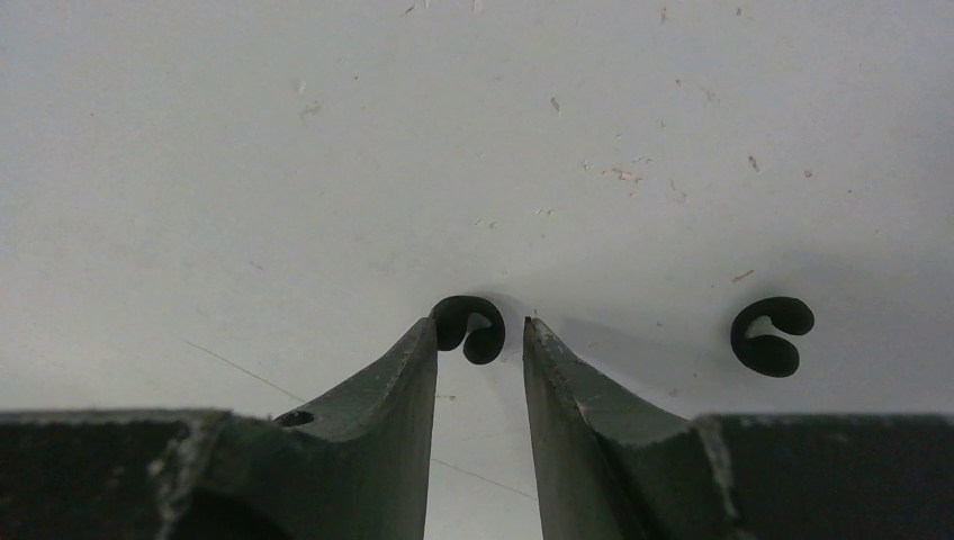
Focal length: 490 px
the black hook-shaped earbud at (766, 353) L/R: Right
